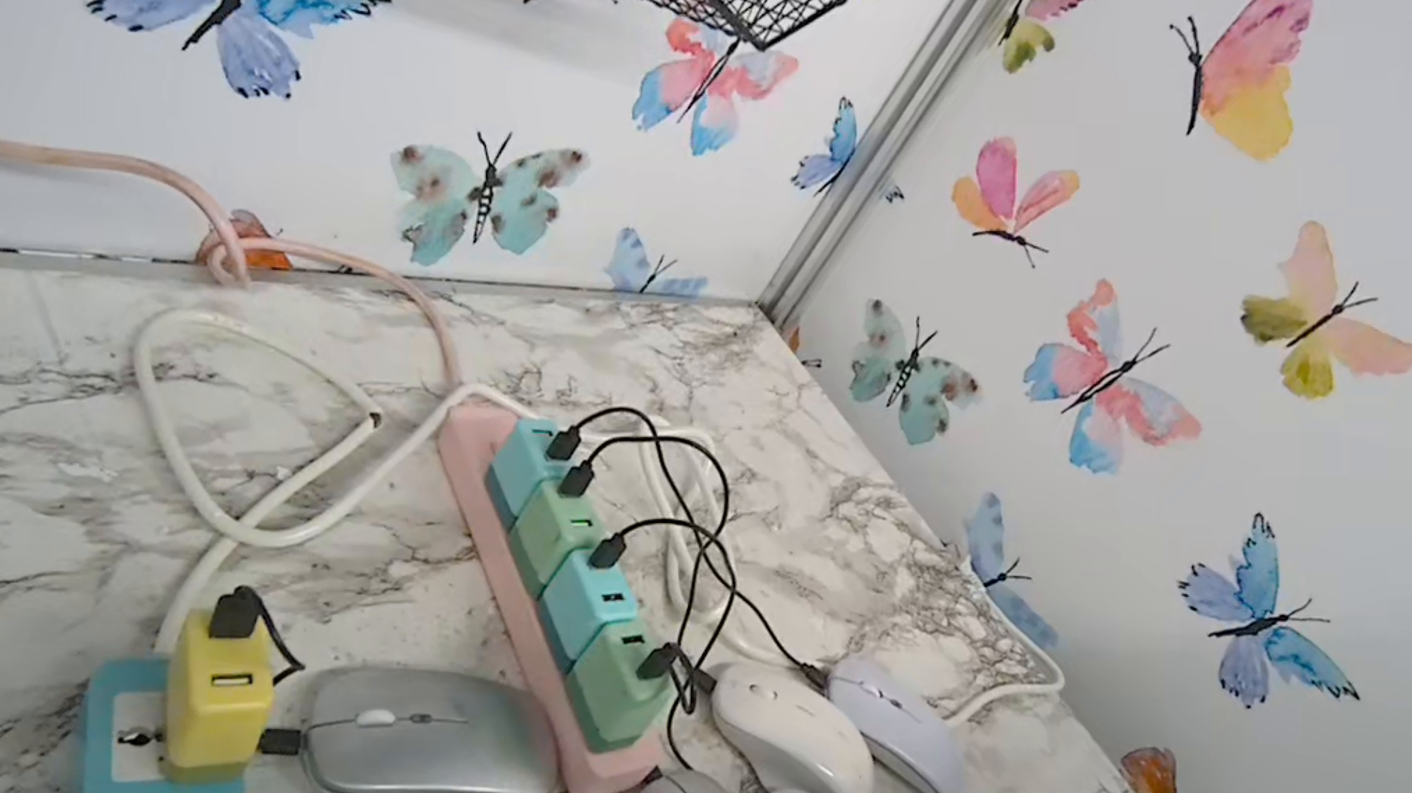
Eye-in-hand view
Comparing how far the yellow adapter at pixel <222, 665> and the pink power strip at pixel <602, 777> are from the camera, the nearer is the yellow adapter.
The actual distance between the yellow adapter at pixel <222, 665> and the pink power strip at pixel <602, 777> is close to 18 cm.
